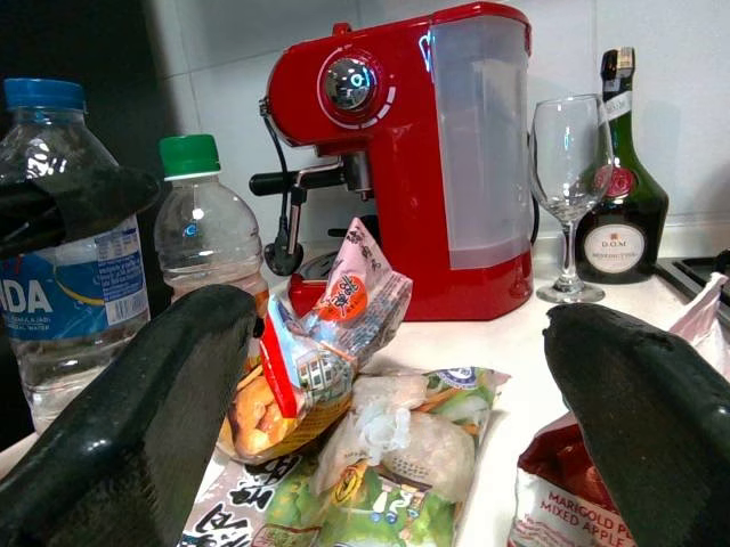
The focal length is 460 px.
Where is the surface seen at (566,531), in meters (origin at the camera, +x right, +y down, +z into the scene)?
(0.059, 0.076, 0.132)

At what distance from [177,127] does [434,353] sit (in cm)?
58.1

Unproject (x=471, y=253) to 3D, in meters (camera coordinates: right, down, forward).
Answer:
(0.099, -0.013, 0.425)

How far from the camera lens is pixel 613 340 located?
77 millimetres

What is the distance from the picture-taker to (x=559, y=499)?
135 millimetres

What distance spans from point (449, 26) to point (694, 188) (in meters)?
0.355

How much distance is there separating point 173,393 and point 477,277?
1.267 ft

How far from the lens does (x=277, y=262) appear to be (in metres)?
0.541

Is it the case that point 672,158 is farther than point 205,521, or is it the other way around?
point 672,158

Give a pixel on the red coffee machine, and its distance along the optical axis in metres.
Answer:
[422, 149], 0.416 metres

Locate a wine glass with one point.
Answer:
(567, 194)

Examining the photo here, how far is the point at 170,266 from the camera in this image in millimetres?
241

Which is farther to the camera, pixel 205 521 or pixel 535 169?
pixel 535 169

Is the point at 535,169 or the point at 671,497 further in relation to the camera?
the point at 535,169

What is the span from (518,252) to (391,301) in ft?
0.756

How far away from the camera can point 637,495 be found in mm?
73

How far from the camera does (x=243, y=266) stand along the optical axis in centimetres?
25.4

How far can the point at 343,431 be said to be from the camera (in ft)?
0.692

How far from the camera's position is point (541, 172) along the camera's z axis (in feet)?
1.505
